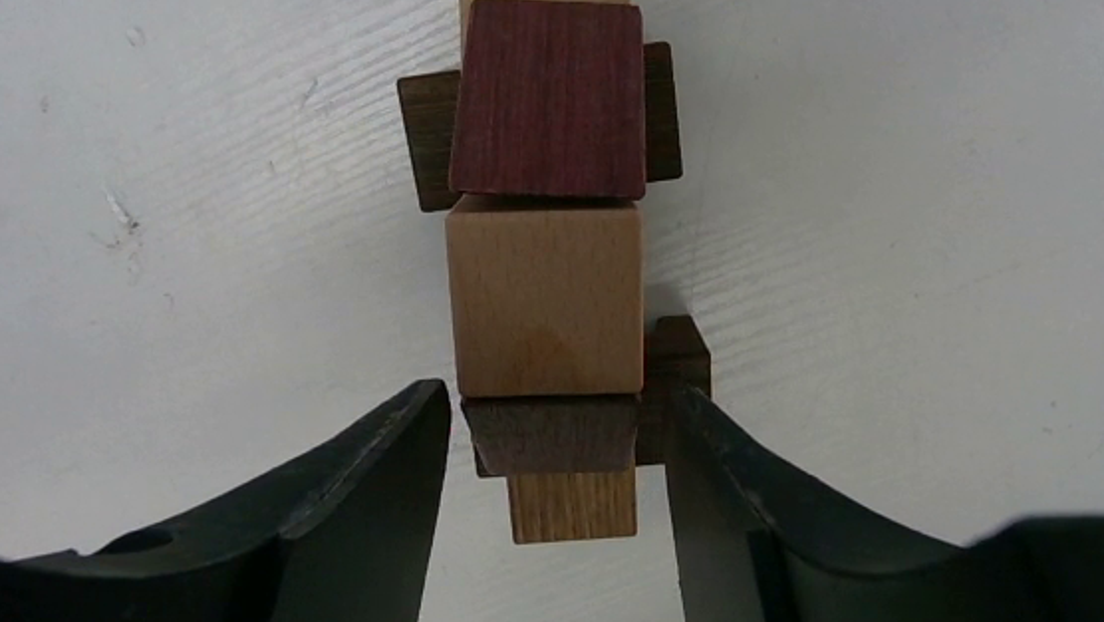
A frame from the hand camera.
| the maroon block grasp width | 1.1 in. |
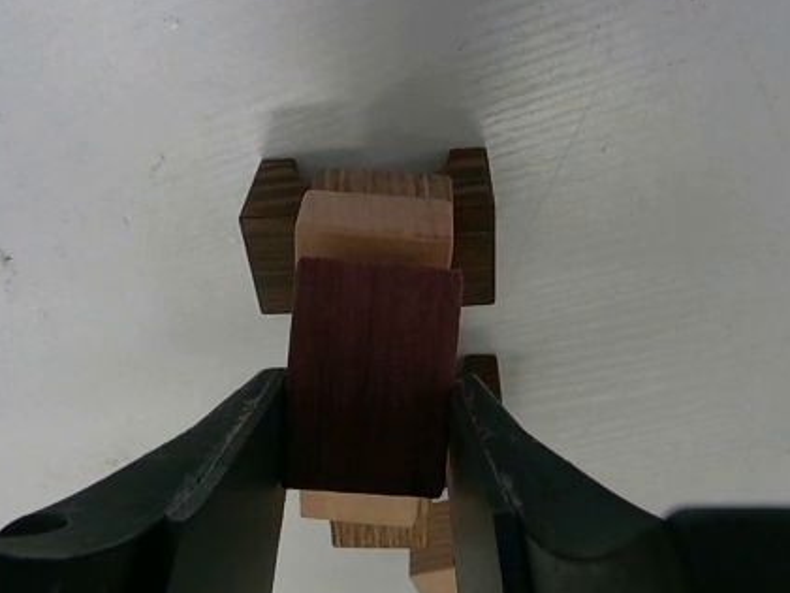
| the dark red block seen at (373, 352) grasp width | 1.2 in. |
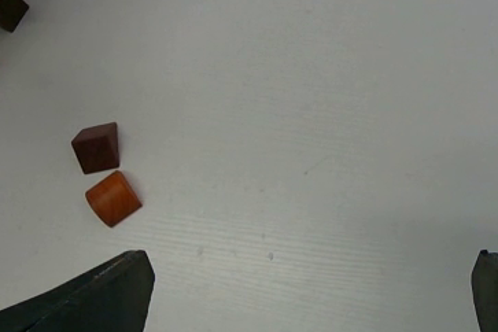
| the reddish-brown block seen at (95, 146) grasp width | 1.3 in. |
